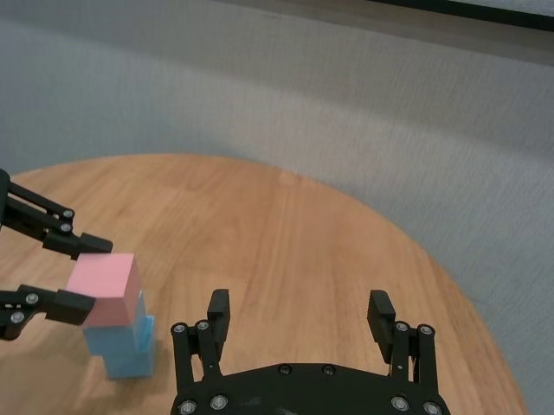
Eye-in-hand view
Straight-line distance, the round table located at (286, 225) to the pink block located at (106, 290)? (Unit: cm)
25.6 cm

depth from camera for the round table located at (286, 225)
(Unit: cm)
41.5 cm

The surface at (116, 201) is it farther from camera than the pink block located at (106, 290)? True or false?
true

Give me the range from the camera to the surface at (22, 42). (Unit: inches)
23.9 in

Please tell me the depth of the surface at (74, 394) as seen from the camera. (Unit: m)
0.228 m

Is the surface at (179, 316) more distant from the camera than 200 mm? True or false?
true

